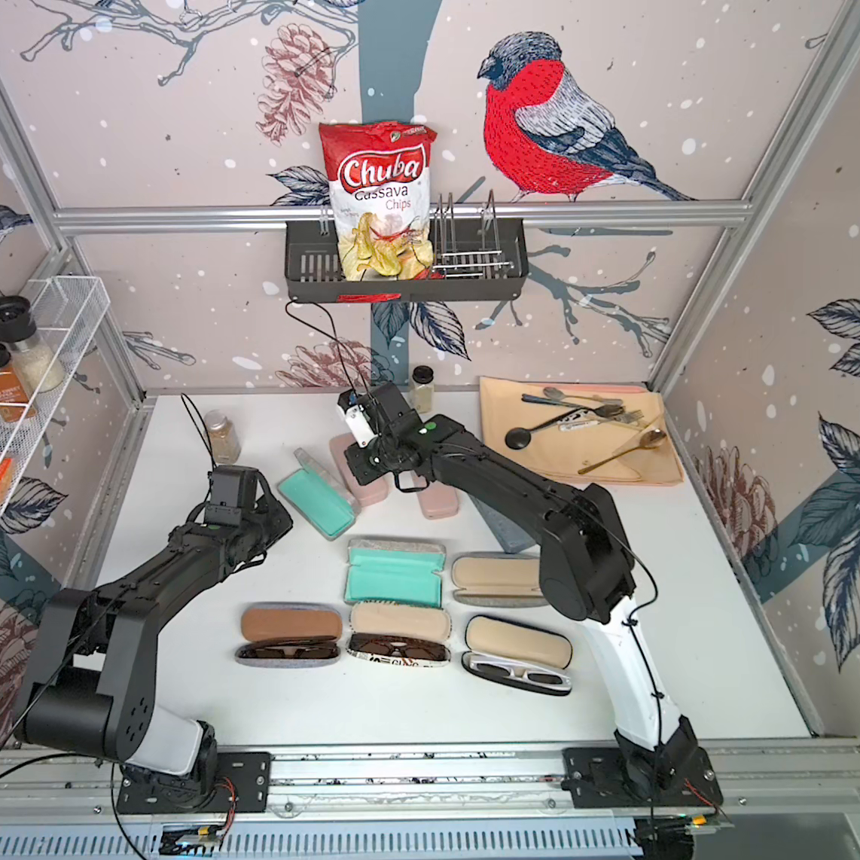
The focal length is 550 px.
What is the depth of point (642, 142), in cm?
89.4
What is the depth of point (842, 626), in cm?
80.3
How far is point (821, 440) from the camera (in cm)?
82.7
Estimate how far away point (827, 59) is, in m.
0.768
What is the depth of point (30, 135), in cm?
85.5
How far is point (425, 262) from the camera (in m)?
0.913
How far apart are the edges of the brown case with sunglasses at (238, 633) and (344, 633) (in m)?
0.171
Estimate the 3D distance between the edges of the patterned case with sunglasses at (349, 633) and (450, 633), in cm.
16.2
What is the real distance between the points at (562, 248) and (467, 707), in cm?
83.0
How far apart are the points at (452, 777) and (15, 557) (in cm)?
74.5
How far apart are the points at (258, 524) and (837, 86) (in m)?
1.045
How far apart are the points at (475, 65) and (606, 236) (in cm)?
39.6
